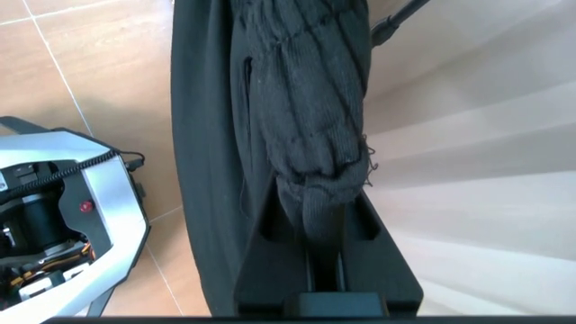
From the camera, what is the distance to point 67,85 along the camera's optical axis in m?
0.997

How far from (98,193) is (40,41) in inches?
24.63

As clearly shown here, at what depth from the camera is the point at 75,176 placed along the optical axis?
2.546 ft

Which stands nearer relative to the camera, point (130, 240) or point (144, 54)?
point (130, 240)

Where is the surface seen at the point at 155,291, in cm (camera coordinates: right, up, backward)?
(-47.7, -47.4, -105.7)

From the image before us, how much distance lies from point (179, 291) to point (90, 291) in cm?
37.5

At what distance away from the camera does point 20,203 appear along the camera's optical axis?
0.749m

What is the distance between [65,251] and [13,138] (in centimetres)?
33.2

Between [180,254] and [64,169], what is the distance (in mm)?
508

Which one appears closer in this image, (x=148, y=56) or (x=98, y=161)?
(x=98, y=161)

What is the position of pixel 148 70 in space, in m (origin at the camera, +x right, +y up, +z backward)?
(-0.522, 0.351, -1.105)

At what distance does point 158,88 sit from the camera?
1.108 m

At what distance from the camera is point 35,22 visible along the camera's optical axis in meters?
0.982

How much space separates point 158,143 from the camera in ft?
3.588

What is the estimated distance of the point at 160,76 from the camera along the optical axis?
1.116m

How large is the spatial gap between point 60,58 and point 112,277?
773 mm

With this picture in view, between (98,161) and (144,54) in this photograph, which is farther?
(144,54)

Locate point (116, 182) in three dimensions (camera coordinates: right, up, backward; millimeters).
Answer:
(-474, -56, -810)

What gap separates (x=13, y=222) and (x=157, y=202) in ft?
1.323

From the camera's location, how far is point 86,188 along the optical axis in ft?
2.566

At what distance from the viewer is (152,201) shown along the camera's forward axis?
3.512 feet
